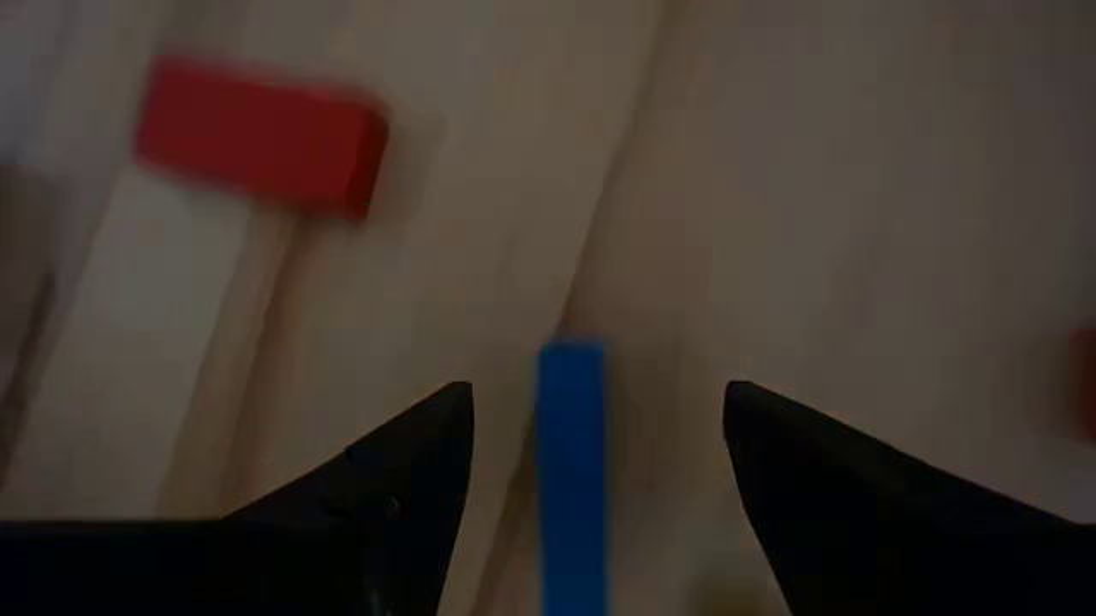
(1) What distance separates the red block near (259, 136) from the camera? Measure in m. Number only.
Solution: 0.142
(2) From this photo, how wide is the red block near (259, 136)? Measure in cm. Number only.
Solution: 3.0
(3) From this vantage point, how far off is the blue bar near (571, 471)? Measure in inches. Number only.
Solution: 5.5
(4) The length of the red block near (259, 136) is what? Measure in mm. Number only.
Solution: 63
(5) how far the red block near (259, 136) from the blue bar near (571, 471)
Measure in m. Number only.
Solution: 0.118
